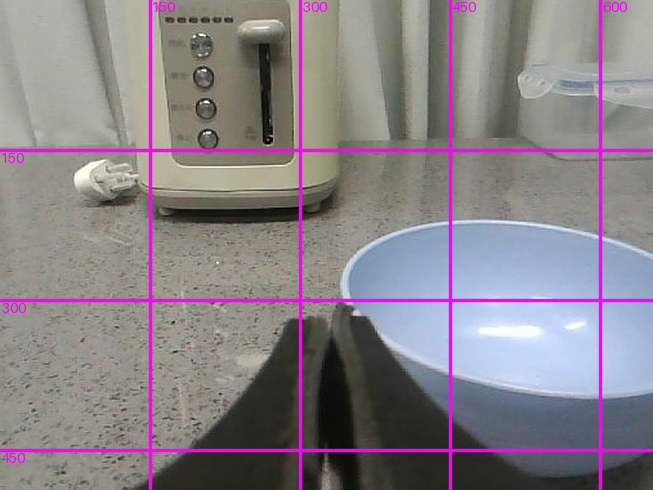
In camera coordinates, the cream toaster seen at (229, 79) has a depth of 40.9cm.
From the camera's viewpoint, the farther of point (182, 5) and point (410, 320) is point (182, 5).
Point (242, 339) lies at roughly 31.1cm from the camera.
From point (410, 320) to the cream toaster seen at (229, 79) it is 21.6cm.
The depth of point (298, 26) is 40.1cm.
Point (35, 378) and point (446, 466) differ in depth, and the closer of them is point (446, 466).
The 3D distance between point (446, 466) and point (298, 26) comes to 37.1cm.
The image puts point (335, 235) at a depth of 43.3cm.
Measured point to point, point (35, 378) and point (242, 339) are 9.2cm apart.
